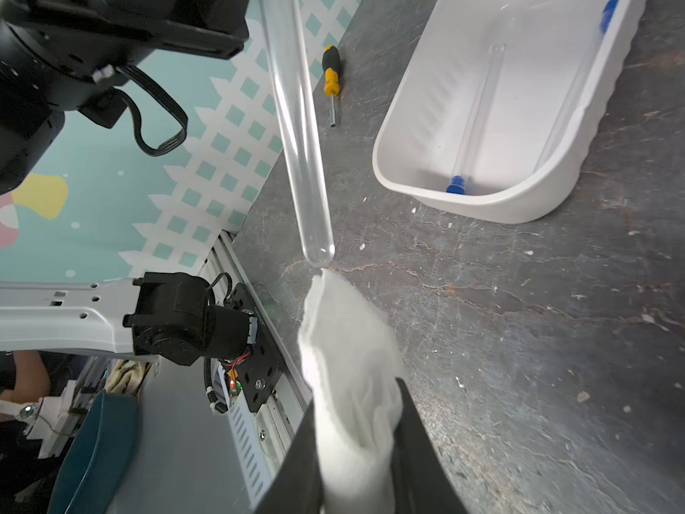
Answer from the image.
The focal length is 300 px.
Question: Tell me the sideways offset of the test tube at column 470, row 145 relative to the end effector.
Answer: right 4.2 in

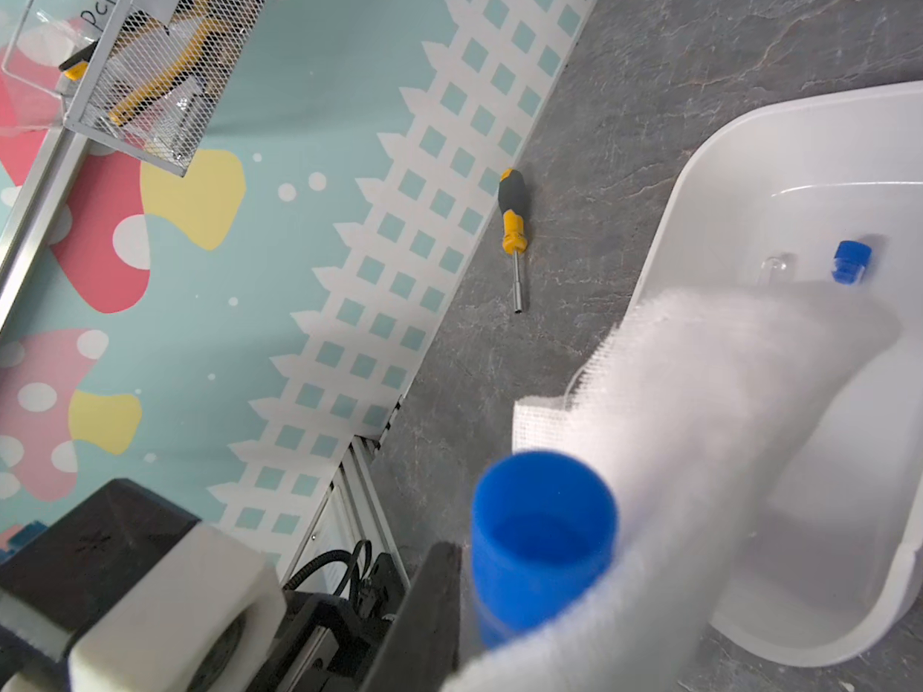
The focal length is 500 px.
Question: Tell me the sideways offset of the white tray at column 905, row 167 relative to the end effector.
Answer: right 8.3 in

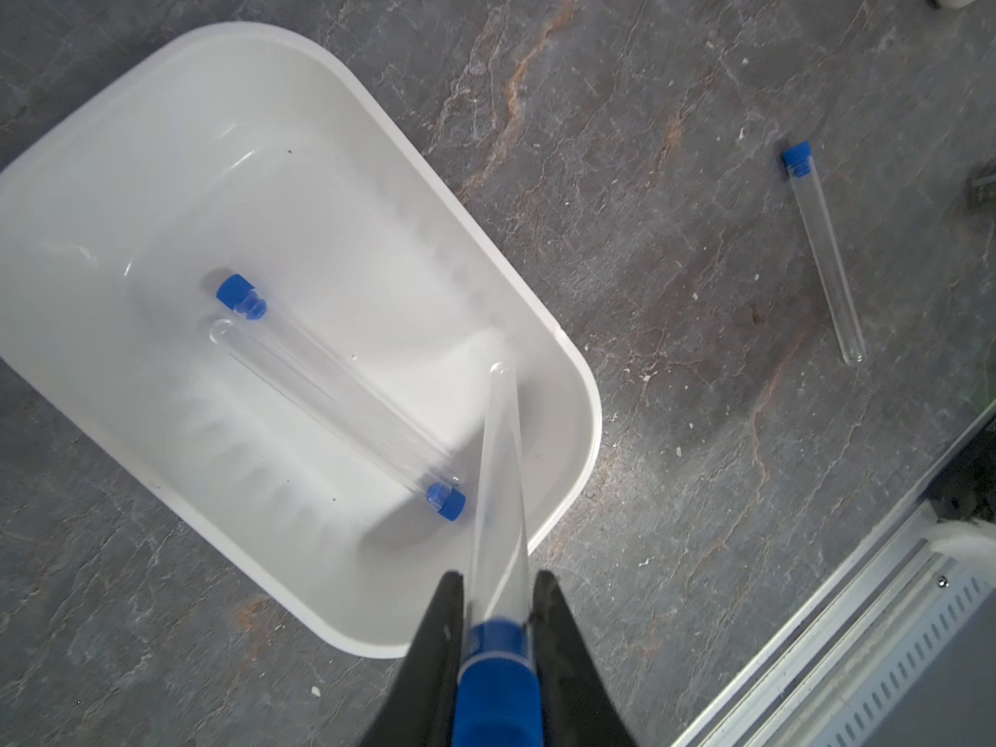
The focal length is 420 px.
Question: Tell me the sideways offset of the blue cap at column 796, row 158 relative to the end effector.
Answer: right 8.3 in

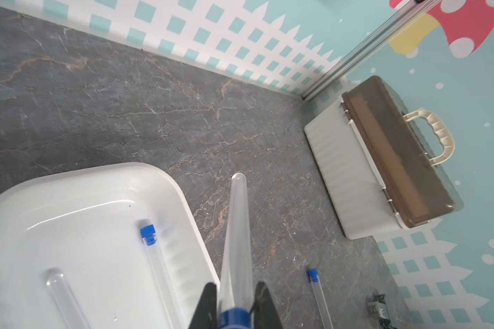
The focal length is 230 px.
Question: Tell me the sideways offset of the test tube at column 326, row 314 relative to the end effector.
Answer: right 6.3 in

